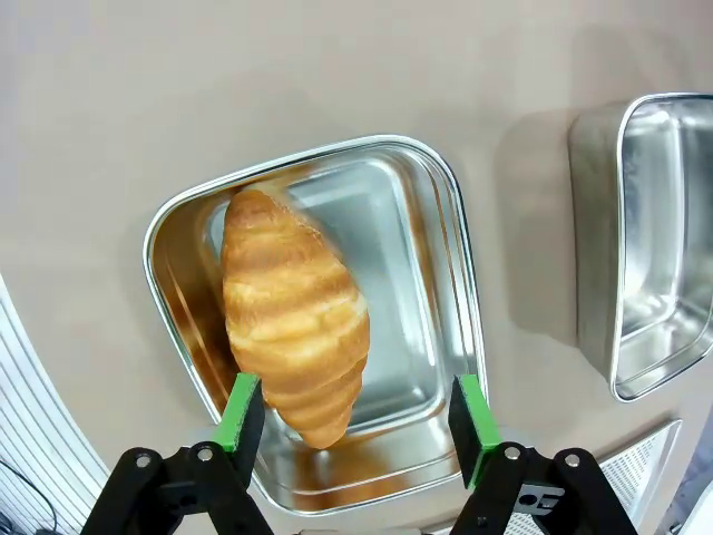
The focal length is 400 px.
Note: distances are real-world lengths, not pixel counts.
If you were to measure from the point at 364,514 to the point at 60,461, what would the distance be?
0.432m

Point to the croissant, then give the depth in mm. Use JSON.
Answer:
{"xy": [292, 313], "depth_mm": 173}

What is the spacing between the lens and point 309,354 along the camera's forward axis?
176 millimetres

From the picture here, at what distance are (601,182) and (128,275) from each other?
258 mm

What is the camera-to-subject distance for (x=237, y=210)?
174mm

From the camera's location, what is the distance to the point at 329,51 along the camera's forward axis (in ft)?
0.581

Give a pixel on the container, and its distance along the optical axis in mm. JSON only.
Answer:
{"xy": [396, 280], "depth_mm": 217}

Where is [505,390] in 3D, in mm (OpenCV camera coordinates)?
(102, 79, 258)

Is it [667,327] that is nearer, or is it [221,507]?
[221,507]

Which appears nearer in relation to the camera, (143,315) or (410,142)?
(410,142)

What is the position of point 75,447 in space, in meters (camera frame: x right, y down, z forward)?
(-0.362, 0.220, 0.394)

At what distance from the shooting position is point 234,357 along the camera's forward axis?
0.187 m

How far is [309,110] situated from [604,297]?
0.617 ft

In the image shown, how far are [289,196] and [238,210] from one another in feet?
0.099

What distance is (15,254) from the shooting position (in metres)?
0.186

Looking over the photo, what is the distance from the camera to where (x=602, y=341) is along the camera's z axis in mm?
209

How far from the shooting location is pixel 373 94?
0.187 m

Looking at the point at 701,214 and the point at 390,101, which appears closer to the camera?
the point at 390,101

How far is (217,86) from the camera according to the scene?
0.578 feet
